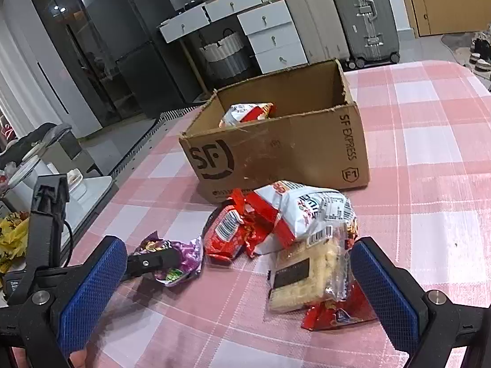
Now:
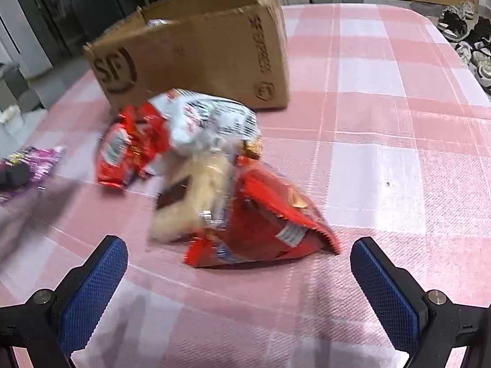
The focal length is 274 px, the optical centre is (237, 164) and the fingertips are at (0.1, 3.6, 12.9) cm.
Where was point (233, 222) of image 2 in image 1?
[355, 294]
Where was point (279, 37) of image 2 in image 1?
[363, 128]
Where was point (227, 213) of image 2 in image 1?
[348, 288]
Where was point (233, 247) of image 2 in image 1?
[351, 313]
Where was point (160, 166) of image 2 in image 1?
[268, 247]
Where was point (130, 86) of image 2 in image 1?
[226, 172]
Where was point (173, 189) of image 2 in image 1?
[288, 269]
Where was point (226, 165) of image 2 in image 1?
[338, 249]
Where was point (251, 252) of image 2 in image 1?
[365, 315]
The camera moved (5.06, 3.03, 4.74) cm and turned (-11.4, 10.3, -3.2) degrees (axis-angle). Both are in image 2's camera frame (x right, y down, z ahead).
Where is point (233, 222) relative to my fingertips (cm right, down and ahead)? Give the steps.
In image 1: (355, 294)
Lens distortion: too large to triangulate
Depth by eye: about 15.1 cm
Right of the camera = (x - centre x) * depth / focal length = (233 - 237) * 15.1 / 274 = -0.2 cm
Down from the camera = (y - centre y) * depth / focal length = (222 - 164) * 15.1 / 274 = 3.2 cm
Offset = (right, down, depth) - fingertips = (-0.2, 3.2, 15.1) - (0.1, 3.6, 12.9) = (-0.3, -0.4, 2.2) cm
If I closed now, would that point be between the fingertips? no
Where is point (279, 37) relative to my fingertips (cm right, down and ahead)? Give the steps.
In image 1: (363, 128)
Lens distortion: too large to triangulate
Depth by eye: about 23.3 cm
Right of the camera: about 3.9 cm
Down from the camera: about -11.8 cm
Offset = (right, down, depth) - fingertips = (3.9, -11.8, 23.3) - (0.1, 3.6, 12.9) = (3.8, -15.4, 10.4) cm
If I closed now, would that point be between the fingertips? no
